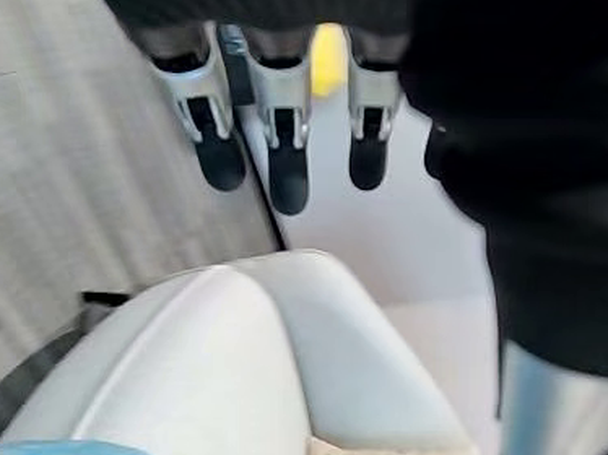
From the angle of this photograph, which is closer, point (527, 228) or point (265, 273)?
point (527, 228)

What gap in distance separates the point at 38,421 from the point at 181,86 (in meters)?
0.52

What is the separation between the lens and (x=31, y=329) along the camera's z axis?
86.0 centimetres

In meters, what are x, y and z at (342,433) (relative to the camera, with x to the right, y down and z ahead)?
(0.072, 0.389, 0.888)

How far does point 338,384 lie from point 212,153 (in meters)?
0.78

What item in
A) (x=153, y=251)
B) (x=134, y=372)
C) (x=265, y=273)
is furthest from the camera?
(x=153, y=251)

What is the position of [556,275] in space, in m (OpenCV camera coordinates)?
(0.029, 0.005, 0.053)

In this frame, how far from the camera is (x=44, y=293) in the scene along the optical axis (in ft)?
2.96

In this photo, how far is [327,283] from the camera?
864 mm

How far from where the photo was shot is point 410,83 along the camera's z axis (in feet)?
0.19

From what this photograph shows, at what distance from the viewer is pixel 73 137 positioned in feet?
3.43

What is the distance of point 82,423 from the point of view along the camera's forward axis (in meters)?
0.51

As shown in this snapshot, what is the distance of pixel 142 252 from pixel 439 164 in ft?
3.94

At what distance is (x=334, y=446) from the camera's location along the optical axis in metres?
0.89

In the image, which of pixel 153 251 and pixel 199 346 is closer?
pixel 199 346

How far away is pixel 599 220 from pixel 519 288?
14mm

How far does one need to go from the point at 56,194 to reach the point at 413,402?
0.78 m

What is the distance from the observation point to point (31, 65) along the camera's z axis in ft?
3.20

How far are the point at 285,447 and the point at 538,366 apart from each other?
0.85 metres

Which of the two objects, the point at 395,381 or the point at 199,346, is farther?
the point at 395,381

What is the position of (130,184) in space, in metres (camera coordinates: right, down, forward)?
(-0.398, -0.095, 1.197)

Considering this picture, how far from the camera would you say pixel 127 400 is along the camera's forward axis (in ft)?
1.77

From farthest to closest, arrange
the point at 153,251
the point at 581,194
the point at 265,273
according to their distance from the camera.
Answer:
the point at 153,251 > the point at 265,273 > the point at 581,194
